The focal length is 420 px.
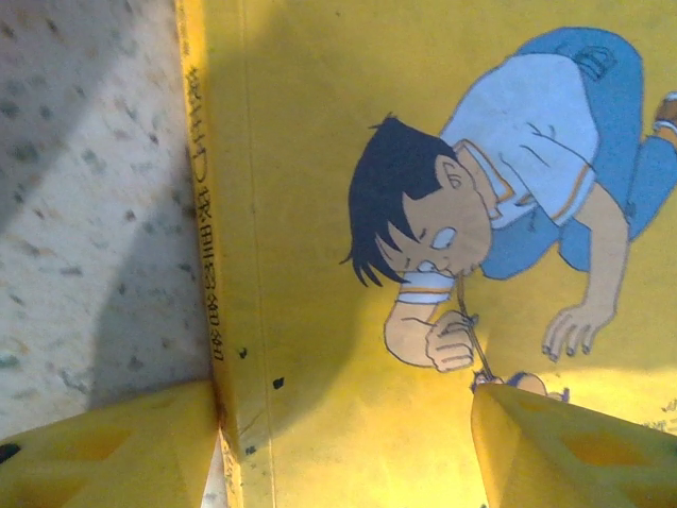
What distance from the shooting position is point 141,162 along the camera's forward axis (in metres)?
0.08

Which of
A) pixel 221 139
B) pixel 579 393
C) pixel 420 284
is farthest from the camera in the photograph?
pixel 579 393

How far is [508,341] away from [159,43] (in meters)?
0.10

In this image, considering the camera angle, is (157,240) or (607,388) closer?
(157,240)

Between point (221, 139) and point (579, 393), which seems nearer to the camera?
point (221, 139)

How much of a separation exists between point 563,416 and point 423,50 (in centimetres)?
7.6

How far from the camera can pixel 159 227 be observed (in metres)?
0.08

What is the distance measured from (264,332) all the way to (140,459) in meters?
0.03

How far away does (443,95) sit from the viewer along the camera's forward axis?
0.09 metres

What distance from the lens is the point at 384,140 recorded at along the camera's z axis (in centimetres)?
8.5

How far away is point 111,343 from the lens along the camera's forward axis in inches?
3.14

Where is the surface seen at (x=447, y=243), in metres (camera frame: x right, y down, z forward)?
(0.025, -0.002, 0.095)

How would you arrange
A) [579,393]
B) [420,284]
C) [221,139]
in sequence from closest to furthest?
[221,139] → [420,284] → [579,393]

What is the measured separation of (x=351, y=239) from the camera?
3.40 inches

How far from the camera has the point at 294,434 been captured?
0.09 m

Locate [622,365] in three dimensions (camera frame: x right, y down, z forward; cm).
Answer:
(8.2, 3.2, 11.9)

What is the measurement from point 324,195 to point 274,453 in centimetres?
5.6

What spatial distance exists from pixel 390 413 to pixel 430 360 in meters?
0.02

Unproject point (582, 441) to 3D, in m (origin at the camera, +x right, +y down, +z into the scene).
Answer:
(0.041, 0.032, 0.069)

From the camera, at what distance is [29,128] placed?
0.07 meters

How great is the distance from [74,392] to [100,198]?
0.04m

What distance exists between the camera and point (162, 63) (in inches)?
3.08

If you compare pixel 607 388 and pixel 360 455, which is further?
pixel 607 388
